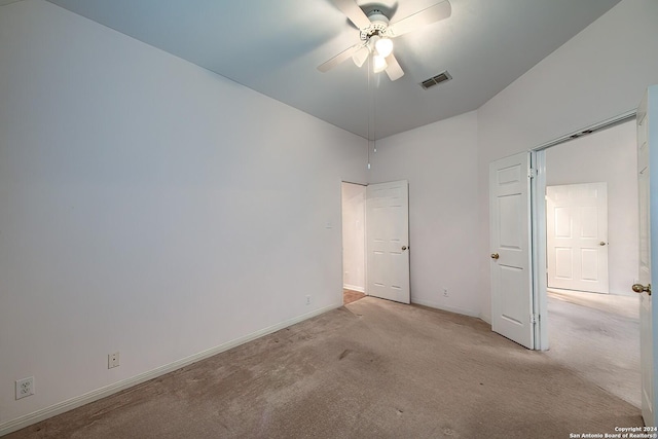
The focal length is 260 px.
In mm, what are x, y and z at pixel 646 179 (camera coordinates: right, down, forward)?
(1832, -232, 1493)

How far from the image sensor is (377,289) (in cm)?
468

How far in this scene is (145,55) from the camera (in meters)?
2.30

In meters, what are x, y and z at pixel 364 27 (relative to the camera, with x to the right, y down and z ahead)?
(0.26, -1.41, 1.90)

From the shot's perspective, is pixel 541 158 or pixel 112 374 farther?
pixel 541 158

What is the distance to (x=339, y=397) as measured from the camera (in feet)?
6.61

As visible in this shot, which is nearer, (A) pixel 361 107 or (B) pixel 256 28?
(B) pixel 256 28

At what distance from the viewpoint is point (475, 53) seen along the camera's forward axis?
2426 millimetres

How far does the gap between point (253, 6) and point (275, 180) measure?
5.78 feet

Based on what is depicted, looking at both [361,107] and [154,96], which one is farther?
[361,107]

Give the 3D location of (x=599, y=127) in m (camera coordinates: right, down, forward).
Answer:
(2.17, -0.73, 2.07)

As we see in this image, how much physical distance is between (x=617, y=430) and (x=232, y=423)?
8.19 feet

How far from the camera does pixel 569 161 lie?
5.10 metres

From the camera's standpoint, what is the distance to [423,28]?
82.7 inches

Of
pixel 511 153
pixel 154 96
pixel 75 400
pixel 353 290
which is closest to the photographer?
pixel 75 400

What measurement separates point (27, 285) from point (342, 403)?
238 cm

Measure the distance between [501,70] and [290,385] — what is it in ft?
12.0

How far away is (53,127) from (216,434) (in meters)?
2.44

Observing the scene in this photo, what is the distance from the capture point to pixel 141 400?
2002mm

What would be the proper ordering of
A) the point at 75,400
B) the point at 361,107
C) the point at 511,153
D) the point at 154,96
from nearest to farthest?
1. the point at 75,400
2. the point at 154,96
3. the point at 511,153
4. the point at 361,107

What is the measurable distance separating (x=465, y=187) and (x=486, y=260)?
3.50 ft

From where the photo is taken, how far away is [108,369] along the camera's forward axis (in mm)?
2074

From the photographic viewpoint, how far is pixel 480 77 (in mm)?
2822
